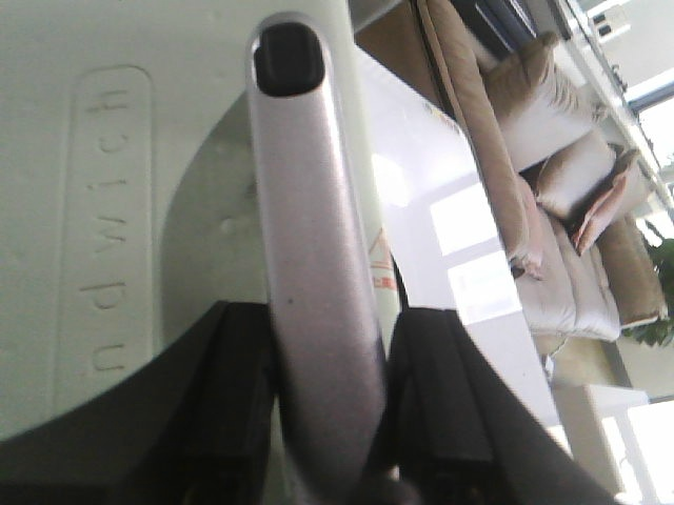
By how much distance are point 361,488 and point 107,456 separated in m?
0.04

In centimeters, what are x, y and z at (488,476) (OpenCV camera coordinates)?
(2.2, 3.6, 7.7)

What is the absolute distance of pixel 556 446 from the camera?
0.08 meters

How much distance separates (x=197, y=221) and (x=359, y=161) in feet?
0.20

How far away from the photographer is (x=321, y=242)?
10.8 centimetres

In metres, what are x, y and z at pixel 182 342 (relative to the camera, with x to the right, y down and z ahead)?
(-0.029, 0.021, 0.098)

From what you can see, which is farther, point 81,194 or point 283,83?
point 81,194

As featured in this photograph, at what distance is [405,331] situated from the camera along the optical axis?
10.8 cm

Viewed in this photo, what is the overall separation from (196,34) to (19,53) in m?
0.07

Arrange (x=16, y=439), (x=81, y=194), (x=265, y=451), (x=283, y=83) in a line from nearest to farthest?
(x=16, y=439), (x=265, y=451), (x=283, y=83), (x=81, y=194)

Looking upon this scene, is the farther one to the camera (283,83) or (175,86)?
(175,86)

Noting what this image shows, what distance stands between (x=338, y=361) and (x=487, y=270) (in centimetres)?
79.5

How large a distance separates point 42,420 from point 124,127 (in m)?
0.10

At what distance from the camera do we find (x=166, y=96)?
0.621 feet

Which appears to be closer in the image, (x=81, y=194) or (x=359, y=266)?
(x=359, y=266)

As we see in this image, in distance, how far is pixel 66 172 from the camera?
0.603 feet

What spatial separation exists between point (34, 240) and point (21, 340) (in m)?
0.03

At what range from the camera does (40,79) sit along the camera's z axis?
198 mm

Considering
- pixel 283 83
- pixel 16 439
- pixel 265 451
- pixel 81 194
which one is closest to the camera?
pixel 16 439

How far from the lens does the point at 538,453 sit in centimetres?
7.7

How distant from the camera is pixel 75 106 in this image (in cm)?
19.2

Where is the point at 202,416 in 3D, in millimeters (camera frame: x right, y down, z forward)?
(-22, 30, 84)

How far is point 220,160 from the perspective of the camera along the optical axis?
179mm
